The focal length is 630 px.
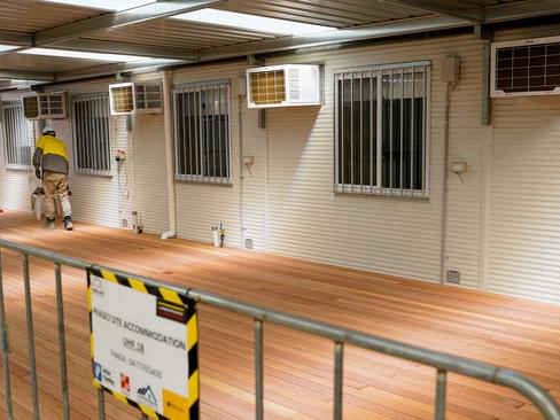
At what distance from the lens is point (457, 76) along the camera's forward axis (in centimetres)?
627

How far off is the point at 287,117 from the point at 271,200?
1.14 m

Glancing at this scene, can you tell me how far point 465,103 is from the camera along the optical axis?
6.30 meters

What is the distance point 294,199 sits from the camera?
8.12 metres

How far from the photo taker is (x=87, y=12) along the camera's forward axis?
611 cm

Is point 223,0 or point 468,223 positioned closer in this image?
point 223,0

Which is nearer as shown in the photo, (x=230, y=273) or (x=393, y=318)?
(x=393, y=318)

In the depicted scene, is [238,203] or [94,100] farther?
[94,100]

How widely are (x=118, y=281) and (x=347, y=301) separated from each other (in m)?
4.17

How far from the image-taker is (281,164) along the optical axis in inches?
323

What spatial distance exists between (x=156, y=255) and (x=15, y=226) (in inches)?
167

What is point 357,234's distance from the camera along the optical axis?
293 inches

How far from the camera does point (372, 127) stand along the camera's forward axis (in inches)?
279

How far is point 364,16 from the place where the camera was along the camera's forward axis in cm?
634

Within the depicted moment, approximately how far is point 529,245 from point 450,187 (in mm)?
975

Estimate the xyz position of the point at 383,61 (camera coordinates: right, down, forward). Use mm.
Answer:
(1133, -1621, 6902)

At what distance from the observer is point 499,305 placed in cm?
589

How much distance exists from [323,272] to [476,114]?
248 centimetres

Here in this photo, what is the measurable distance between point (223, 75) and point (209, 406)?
5846mm

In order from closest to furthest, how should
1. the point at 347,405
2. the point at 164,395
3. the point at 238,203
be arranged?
the point at 164,395
the point at 347,405
the point at 238,203

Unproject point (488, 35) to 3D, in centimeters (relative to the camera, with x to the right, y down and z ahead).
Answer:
(197, -166, 599)

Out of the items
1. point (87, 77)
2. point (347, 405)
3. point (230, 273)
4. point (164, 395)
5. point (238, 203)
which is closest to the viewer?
point (164, 395)

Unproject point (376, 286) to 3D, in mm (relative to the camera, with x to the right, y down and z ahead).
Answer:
(1020, 803, 6656)
